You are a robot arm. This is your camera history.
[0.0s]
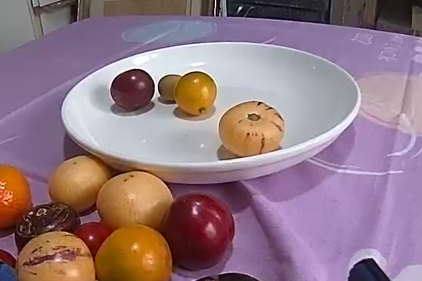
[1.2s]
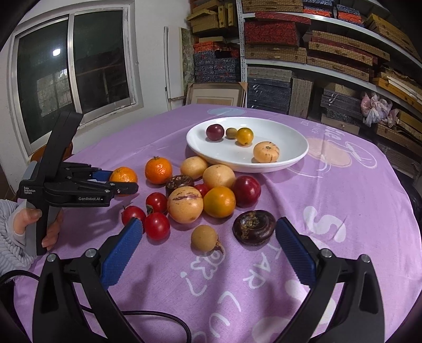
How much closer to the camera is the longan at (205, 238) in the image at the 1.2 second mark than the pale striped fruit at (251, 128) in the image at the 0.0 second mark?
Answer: 0.121 metres
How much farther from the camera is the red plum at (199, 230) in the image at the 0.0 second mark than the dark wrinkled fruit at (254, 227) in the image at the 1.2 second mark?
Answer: 0.045 metres
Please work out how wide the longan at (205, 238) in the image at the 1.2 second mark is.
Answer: around 0.027 metres
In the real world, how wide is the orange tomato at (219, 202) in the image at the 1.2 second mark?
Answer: around 0.038 metres
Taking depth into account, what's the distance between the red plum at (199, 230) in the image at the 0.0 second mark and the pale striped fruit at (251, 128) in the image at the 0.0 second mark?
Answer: around 0.096 metres
